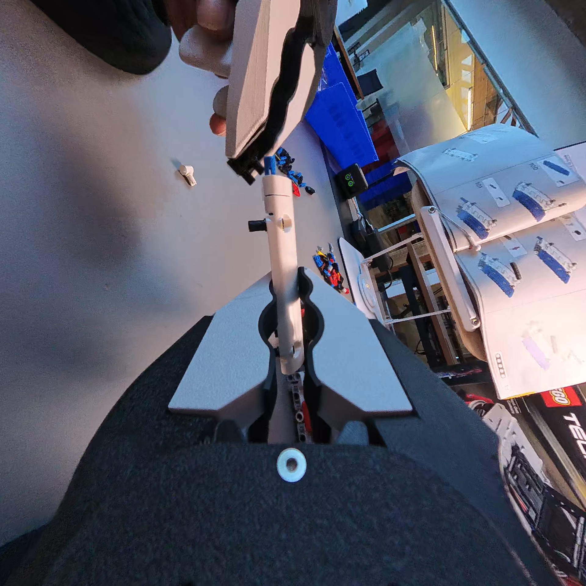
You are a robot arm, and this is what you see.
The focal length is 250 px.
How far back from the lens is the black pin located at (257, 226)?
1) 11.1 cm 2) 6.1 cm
1
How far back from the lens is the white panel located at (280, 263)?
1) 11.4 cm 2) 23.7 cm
1
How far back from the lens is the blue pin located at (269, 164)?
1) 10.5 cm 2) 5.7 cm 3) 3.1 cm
1
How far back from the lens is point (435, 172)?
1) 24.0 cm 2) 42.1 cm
2
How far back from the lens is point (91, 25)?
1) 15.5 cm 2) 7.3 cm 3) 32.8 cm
1
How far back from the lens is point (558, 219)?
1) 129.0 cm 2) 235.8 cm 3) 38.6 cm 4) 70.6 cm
3
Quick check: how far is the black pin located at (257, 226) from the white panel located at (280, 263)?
2.0 cm
